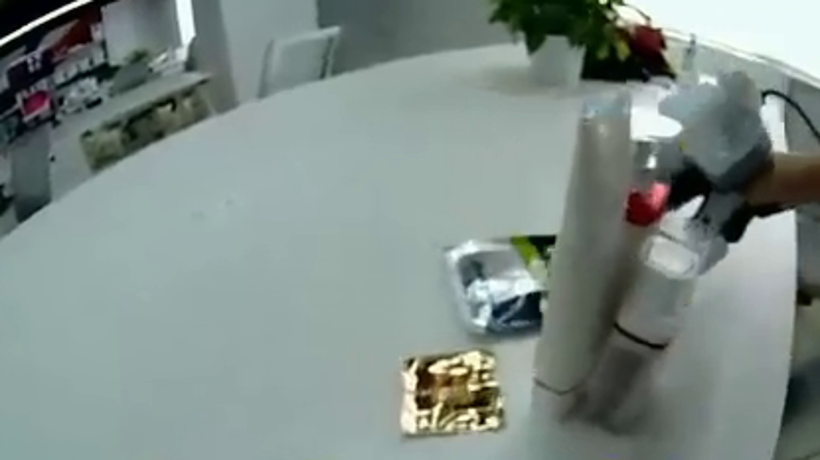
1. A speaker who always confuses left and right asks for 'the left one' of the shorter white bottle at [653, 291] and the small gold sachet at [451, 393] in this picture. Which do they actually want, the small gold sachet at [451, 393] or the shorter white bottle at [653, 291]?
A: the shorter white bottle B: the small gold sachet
A: the shorter white bottle
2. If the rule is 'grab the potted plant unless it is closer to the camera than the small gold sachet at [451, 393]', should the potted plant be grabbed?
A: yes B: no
A: yes
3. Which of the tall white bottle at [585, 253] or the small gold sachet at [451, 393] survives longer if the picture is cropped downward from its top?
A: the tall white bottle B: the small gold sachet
B: the small gold sachet
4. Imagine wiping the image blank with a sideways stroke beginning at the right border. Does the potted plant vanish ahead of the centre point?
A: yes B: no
A: yes
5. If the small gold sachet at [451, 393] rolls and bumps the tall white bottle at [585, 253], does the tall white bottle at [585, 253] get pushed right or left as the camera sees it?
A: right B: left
A: right
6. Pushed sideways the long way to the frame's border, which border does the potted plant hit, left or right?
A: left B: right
A: left
